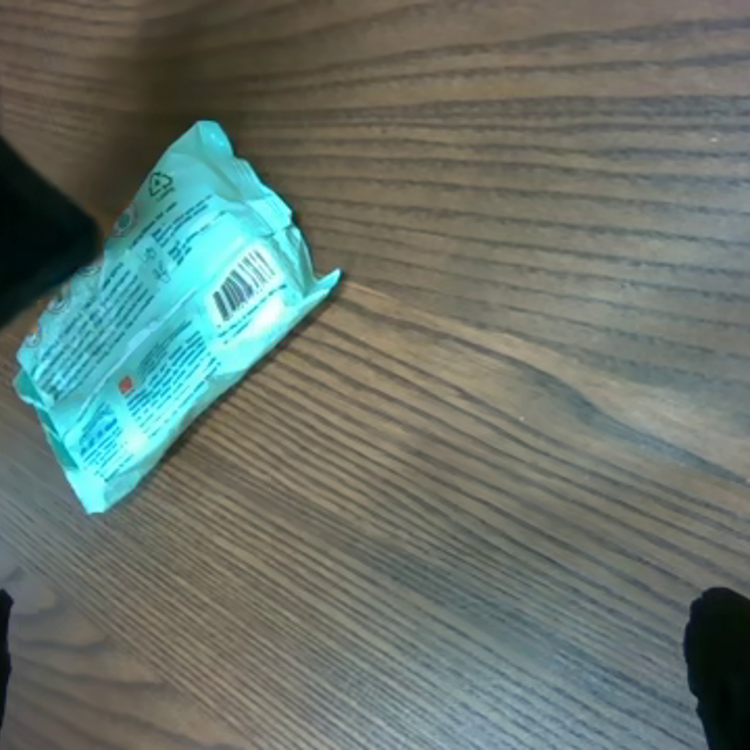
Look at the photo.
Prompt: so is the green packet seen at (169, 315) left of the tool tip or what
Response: yep

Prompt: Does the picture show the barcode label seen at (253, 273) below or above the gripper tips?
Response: above

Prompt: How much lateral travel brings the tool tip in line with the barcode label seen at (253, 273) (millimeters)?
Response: left 36 mm

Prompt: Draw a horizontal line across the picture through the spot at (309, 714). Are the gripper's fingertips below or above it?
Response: above

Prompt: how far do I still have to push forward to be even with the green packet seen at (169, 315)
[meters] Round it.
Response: 0.14 m

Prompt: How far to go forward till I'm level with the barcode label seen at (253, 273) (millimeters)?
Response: 136 mm

